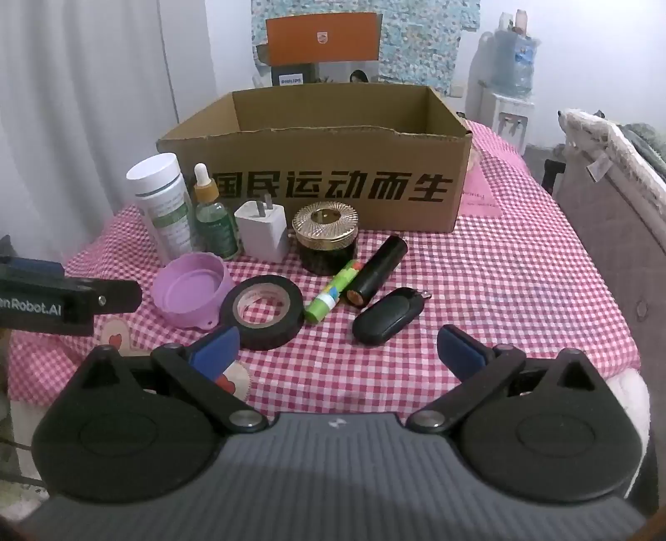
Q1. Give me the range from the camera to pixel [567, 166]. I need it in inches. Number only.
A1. 24.7

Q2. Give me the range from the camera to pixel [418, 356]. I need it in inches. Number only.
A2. 8.4

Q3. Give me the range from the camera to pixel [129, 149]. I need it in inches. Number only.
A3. 44.1

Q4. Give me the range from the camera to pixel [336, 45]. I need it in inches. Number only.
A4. 41.2

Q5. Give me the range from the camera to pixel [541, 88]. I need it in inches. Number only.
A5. 57.6

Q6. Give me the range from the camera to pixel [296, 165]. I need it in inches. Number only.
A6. 10.9

